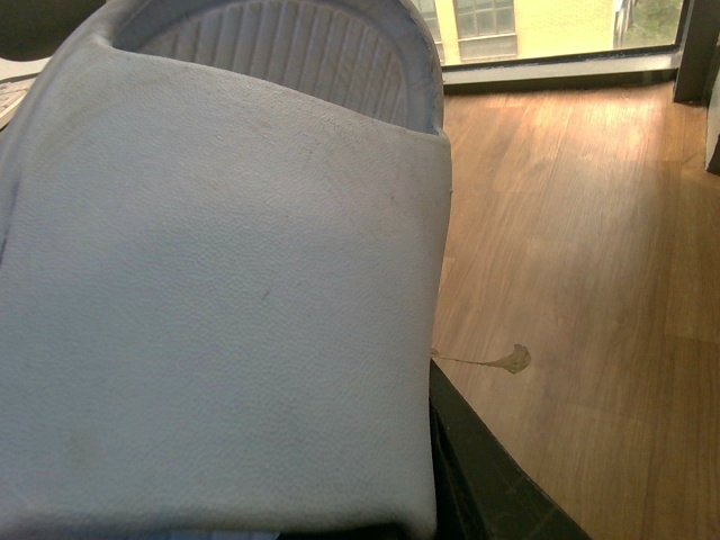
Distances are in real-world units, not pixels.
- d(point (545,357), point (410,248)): 543 mm
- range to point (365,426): 62 mm
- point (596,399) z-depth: 507 mm
